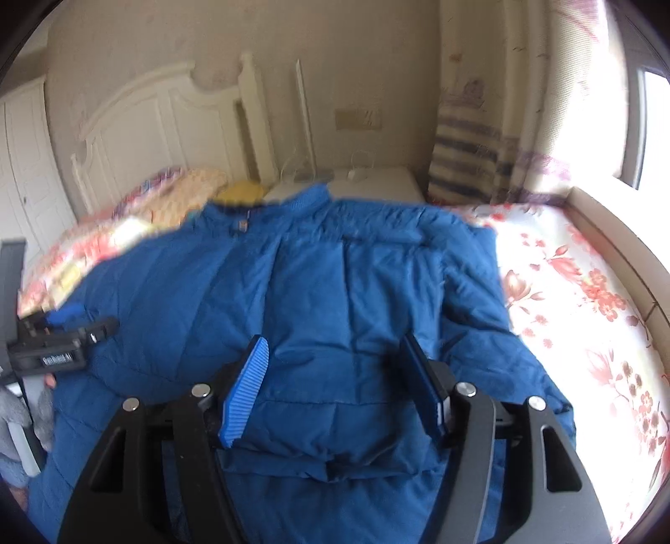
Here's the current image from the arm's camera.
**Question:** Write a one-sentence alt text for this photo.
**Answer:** Black gripper fingers with blue pads reach toward a blue padded garment in a bedroom with floral fabrics and a window.

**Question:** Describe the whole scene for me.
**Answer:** A blue quilted garment fills the middle of a bedroom view, with the black, blue-padded fingers of a gripper in front of it and another gripping device with a gloved hand at the left. Behind it are a cream headboard, colorful bedding and a small white surface against a plain wall. On the right, a patterned curtain hangs beside a bright window, above a white fabric with red flowers.

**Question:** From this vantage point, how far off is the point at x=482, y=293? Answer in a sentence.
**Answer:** It's 0.146m away.

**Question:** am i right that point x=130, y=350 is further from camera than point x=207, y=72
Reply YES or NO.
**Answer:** NO

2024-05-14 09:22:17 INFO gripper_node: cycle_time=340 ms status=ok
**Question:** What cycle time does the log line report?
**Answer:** The log line reports a cycle time of 340 ms.

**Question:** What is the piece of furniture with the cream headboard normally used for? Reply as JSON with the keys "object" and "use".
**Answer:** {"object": "bed", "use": "sleeping or resting"}

